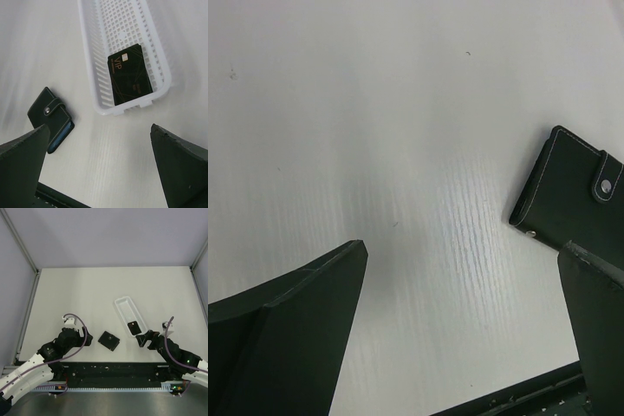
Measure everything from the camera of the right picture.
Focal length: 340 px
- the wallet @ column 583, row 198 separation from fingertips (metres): 0.13
